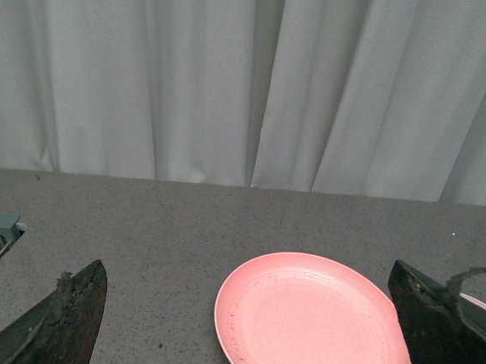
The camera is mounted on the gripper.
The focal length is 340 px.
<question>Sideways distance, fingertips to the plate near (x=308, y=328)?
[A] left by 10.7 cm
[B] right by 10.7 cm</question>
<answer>B</answer>
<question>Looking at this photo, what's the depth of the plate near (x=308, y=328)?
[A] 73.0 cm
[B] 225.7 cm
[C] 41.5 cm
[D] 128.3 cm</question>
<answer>C</answer>
